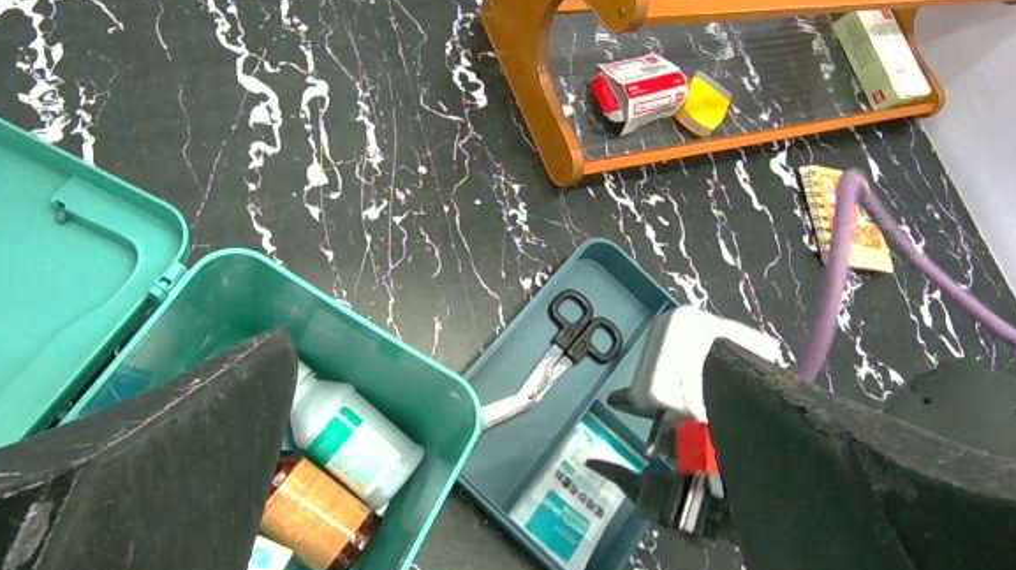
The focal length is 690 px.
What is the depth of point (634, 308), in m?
0.543
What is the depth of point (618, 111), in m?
0.593
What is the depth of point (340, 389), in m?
0.400
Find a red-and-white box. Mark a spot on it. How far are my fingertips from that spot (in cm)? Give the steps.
Where the fingertips would meet: pixel (494, 351), depth ~ 14.9 cm
Red-and-white box: pixel (643, 90), depth ~ 59.1 cm
Ahead = object depth - fingertip depth = 59.1 - 14.9 = 44.2 cm
Right of the fingertips ~ 12.2 cm
Down from the fingertips ~ -16.7 cm
Straight-line distance = sqrt(ahead**2 + right**2 + down**2) = sqrt(44.2**2 + 12.2**2 + (-16.7)**2) = 48.8 cm
